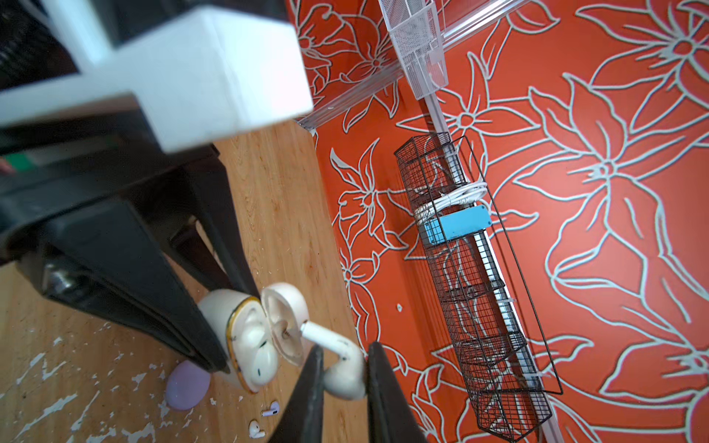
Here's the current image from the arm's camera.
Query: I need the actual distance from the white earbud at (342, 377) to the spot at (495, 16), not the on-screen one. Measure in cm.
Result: 87.7
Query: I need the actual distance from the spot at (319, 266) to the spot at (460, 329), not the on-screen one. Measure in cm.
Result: 38.0
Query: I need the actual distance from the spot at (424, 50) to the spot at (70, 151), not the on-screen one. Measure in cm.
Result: 59.5
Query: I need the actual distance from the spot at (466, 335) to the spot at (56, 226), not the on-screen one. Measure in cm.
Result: 71.0
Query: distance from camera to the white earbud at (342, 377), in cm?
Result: 8.8
